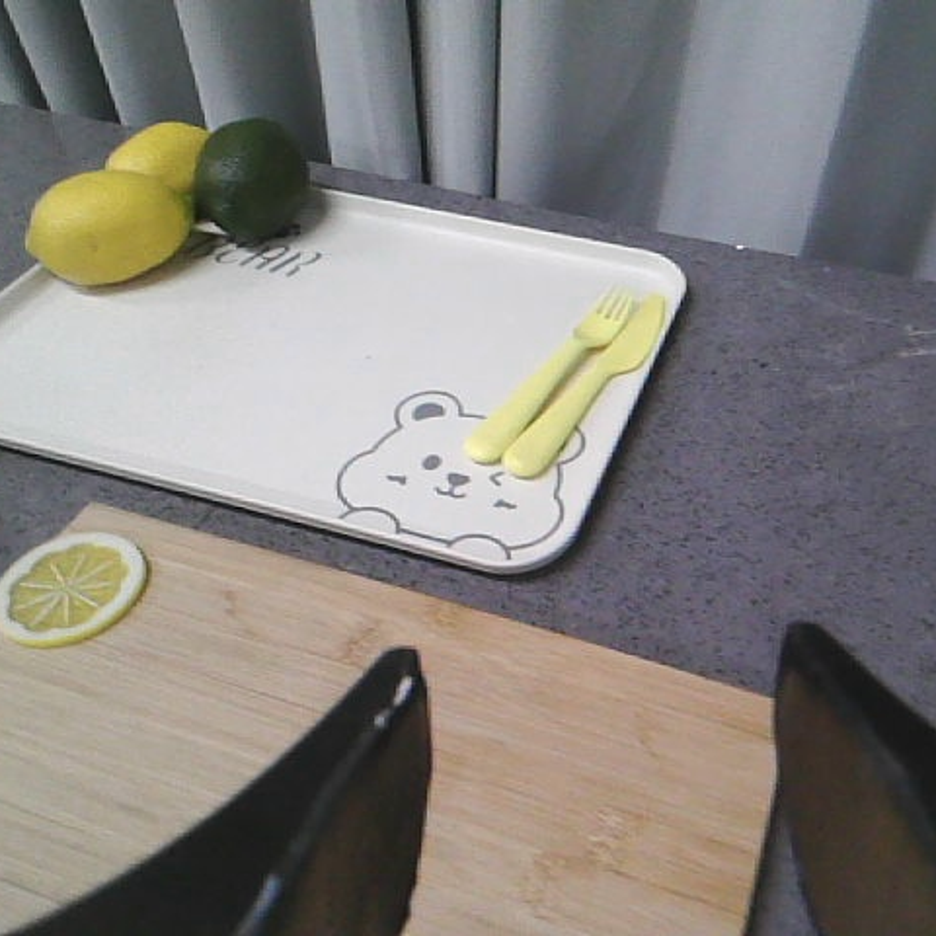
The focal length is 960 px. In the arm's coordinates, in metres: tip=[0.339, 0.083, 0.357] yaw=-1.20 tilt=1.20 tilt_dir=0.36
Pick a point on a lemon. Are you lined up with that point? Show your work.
Lemon: pixel (75, 584)
Going straight down, the gripper lands: below the image
Offset right in the image ≈ -0.218 m
Offset up in the image ≈ 0.196 m
Image right, in the arm's axes = (cos(yaw), sin(yaw)) = (cos(-1.20), sin(-1.20)) = (0.362, -0.932)
Image up, in the arm's axes = (-sin(yaw), cos(yaw)) = (0.932, 0.362)
Move = offset right · image right + offset up · image up = -0.218 · (0.362, -0.932) + 0.196 · (0.932, 0.362) = (0.104, 0.274) m
Target = tip + move = (0.339, 0.083) + (0.104, 0.274) = (0.443, 0.357) m
Length of the move = √(0.104² + 0.274²) = 0.293 m
Lined up (within 0.02 m)? 0.293 ≥ 0.02, so no
